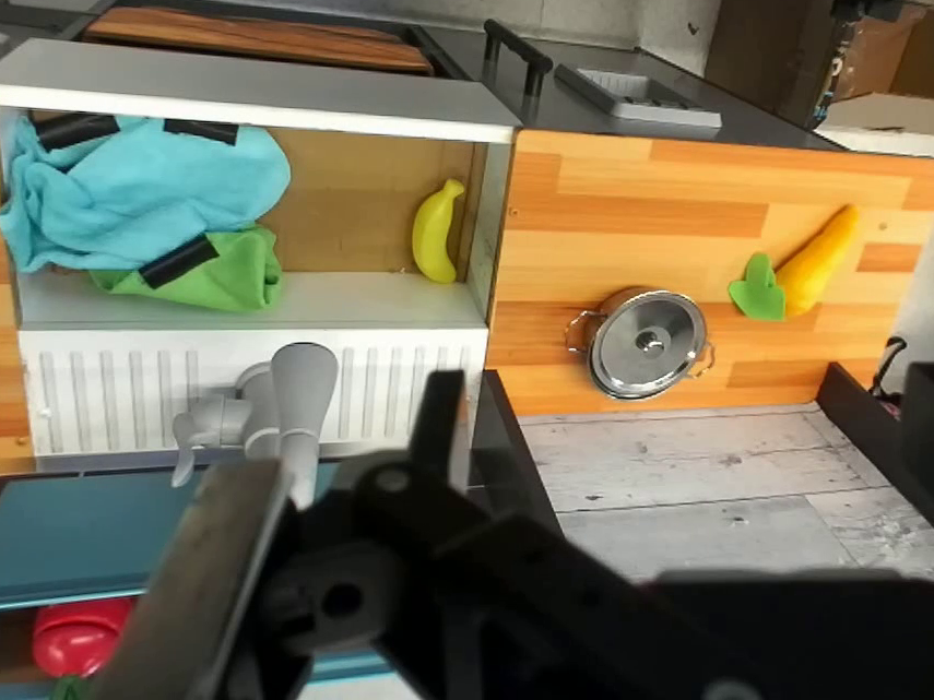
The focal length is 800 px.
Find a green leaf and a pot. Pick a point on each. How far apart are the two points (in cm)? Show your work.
Green leaf: at (757, 297), depth ≈ 71.8 cm
Pot: at (646, 343), depth ≈ 67.7 cm
Offset across the image ≈ 11.2 cm
Depth offset = 71.8 - 67.7 = 4.1 cm
Distance = sqrt(offset across the image^2 + depth offset^2) = sqrt(11.2^2 + 4.1^2) = 11.9 cm
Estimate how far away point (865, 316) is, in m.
0.780
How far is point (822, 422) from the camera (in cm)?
81.5
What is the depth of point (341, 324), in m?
0.620
